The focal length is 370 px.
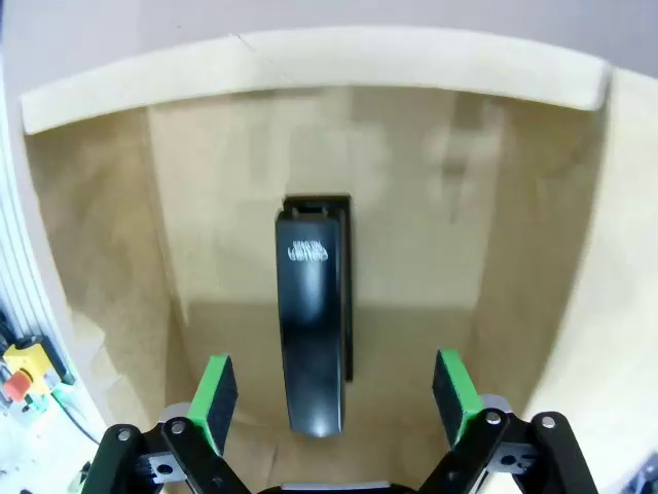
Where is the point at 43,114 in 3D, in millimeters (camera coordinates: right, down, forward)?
(-91, -44, 87)

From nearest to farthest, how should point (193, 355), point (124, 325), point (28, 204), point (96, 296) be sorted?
point (28, 204) → point (96, 296) → point (124, 325) → point (193, 355)

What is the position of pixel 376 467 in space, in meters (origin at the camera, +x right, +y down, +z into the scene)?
(0.030, 0.138, 0.213)

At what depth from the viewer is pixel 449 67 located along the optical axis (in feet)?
0.25

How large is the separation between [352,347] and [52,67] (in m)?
0.25

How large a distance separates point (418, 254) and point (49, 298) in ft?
0.57

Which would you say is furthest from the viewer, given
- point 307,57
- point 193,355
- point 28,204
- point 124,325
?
point 193,355

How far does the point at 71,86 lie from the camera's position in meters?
0.08

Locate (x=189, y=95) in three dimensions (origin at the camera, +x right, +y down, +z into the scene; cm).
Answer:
(-3.5, -4.0, 8.3)

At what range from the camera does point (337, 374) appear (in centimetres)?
16.8

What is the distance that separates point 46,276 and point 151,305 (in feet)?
0.24

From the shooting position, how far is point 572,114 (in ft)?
0.31

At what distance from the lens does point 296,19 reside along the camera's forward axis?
0.14 metres

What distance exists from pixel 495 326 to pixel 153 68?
17.5cm

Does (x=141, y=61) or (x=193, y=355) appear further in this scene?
(x=193, y=355)

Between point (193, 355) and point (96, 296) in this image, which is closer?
point (96, 296)

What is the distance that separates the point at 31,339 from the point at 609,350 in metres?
0.66

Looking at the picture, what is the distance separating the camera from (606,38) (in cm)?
12.6

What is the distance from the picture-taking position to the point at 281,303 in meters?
0.16

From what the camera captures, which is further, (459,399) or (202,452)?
(459,399)

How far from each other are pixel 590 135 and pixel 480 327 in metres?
0.13

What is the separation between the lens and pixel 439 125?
0.517 ft

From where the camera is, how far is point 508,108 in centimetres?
14.7
